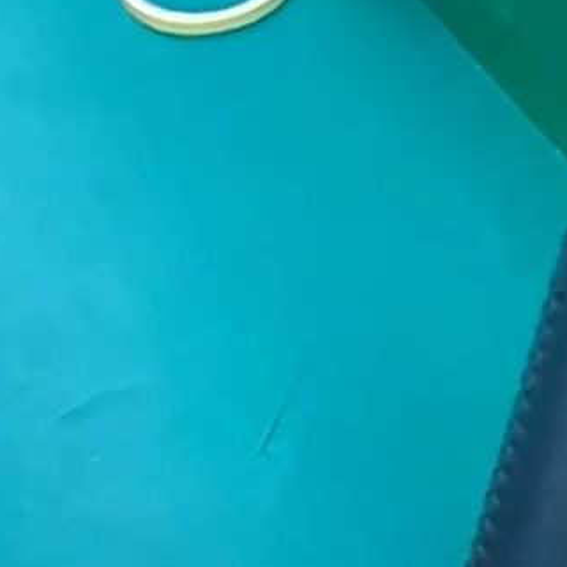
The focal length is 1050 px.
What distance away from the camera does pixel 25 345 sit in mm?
392

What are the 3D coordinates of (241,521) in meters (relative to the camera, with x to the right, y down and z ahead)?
(-0.014, 0.077, 0.345)

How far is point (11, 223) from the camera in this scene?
433 millimetres

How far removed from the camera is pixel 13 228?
43.1cm

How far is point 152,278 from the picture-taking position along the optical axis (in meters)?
0.421

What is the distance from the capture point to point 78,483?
352 mm

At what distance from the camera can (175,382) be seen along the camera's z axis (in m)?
0.385

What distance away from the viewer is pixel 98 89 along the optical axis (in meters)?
0.496

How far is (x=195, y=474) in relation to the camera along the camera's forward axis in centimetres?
35.7

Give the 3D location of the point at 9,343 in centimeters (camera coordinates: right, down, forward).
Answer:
(-10.2, 2.2, 39.1)

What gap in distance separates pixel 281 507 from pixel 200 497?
0.027 m

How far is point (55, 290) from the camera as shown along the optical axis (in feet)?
1.339

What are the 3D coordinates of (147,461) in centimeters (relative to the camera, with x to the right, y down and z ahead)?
(-4.6, 6.0, 35.8)

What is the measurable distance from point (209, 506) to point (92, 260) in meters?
0.121
